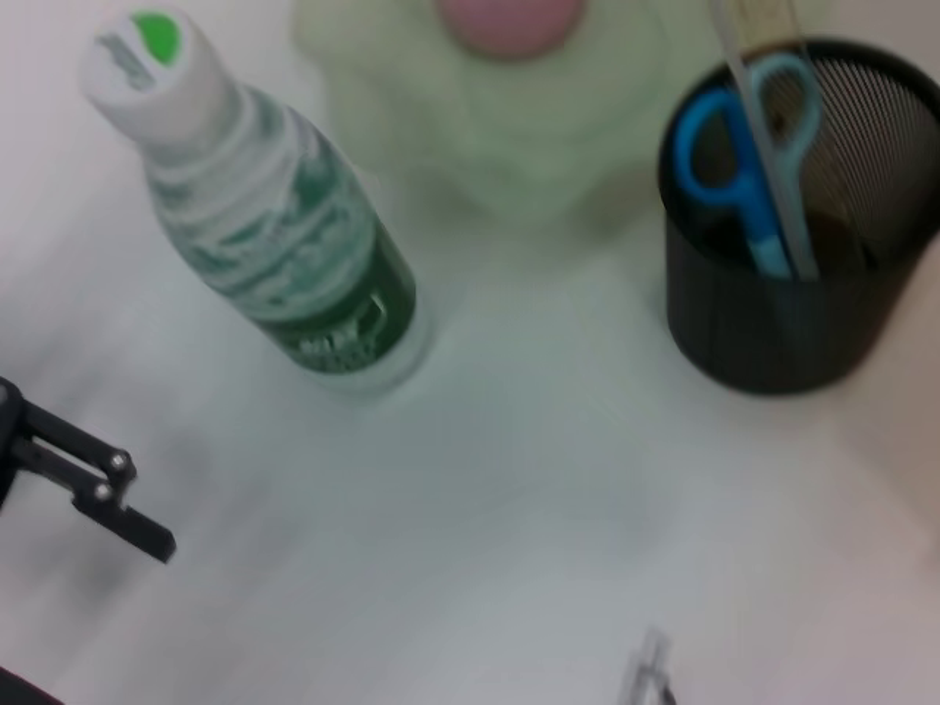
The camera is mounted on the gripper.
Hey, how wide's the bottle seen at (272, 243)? about 5.7 centimeters
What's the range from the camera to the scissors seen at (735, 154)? about 28.0 centimeters
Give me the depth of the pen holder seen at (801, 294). about 25.5 centimeters
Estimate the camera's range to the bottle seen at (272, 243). about 26.5 centimeters
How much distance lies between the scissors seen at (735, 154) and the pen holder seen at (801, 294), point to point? about 5.3 centimeters
